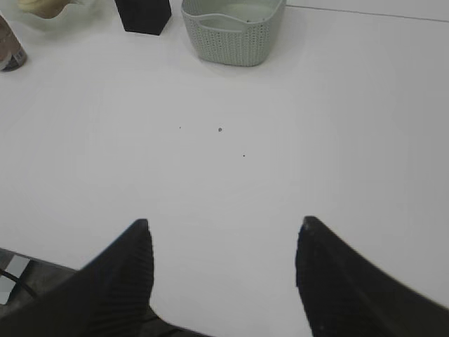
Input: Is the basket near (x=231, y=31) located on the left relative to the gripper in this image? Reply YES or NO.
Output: NO.
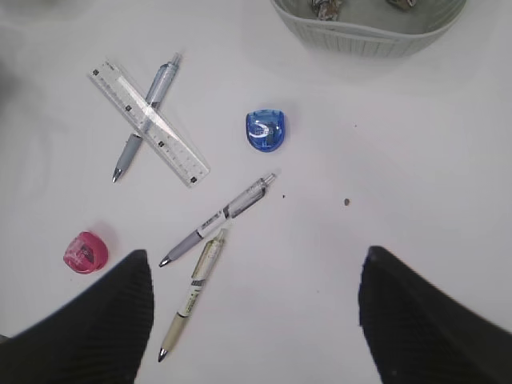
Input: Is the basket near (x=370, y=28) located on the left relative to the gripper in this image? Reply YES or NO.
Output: NO.
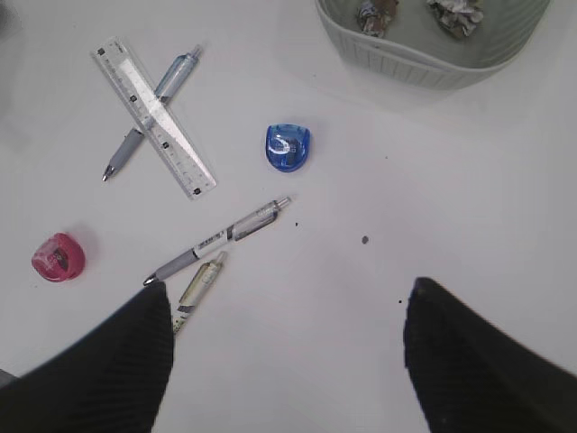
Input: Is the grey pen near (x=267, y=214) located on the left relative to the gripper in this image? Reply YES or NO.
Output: YES.
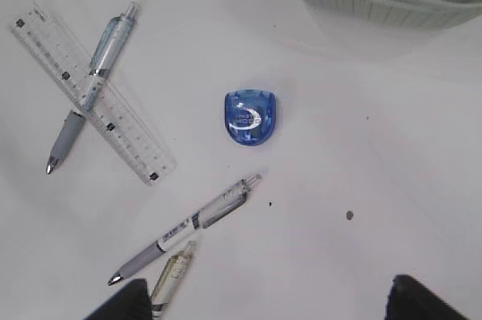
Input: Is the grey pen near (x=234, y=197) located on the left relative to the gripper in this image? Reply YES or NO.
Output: YES.
